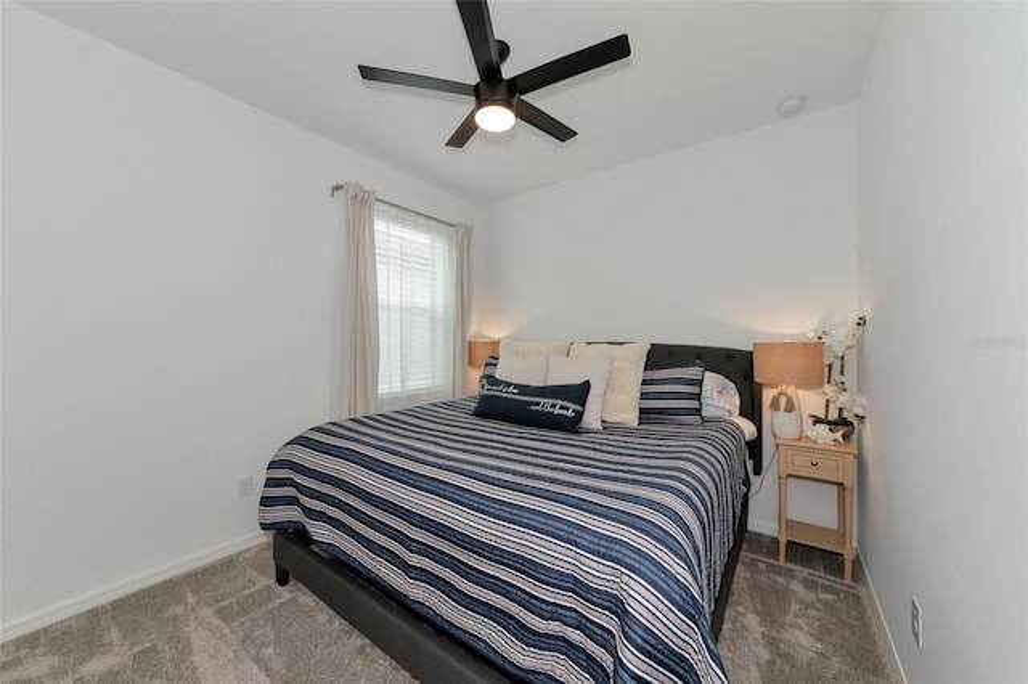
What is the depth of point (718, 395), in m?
2.490
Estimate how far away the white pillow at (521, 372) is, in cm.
257.4
